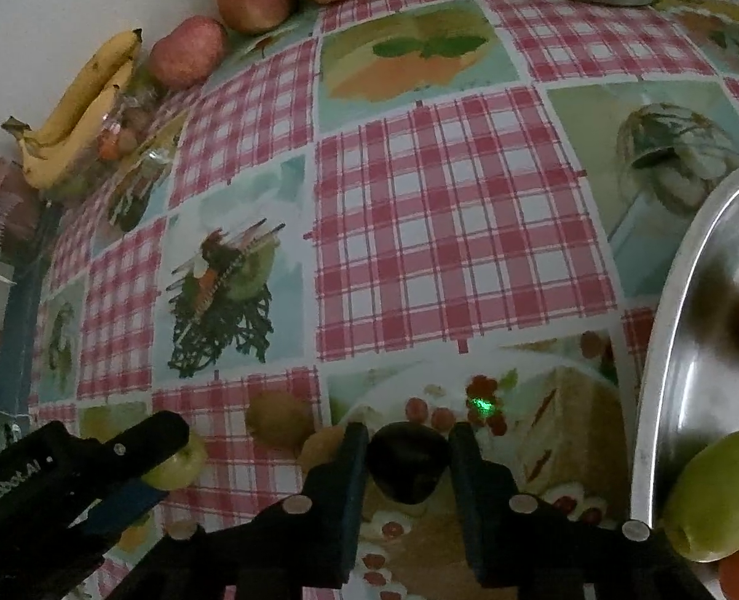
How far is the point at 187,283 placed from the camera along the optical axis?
20.6cm

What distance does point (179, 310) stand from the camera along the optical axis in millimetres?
203

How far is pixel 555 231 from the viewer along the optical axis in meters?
0.133

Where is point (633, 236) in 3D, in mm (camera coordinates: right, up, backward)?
(102, 27, -120)

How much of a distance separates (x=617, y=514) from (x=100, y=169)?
0.504 metres

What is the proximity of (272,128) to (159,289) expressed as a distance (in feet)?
0.403

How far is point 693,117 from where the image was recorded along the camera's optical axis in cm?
11.9

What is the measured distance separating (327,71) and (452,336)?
0.191m

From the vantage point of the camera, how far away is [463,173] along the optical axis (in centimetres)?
15.6

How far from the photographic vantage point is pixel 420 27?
19.9cm

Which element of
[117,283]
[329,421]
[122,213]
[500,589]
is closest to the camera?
[500,589]

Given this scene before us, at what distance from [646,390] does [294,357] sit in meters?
0.135

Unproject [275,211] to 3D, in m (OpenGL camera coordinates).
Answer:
(-0.050, 0.047, -0.192)

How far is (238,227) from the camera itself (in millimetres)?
200

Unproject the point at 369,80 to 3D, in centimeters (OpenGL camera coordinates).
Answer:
(-0.3, 12.9, -19.6)

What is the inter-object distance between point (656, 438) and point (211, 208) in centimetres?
24.4

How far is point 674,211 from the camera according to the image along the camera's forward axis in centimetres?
11.5

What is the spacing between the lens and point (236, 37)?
0.298 meters

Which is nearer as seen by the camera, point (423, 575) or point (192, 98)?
point (423, 575)

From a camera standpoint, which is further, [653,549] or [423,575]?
[423,575]

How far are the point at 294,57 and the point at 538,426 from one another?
0.921 feet

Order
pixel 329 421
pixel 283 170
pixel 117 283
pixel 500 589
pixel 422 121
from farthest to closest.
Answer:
pixel 117 283
pixel 283 170
pixel 422 121
pixel 329 421
pixel 500 589

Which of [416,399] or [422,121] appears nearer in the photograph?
[416,399]
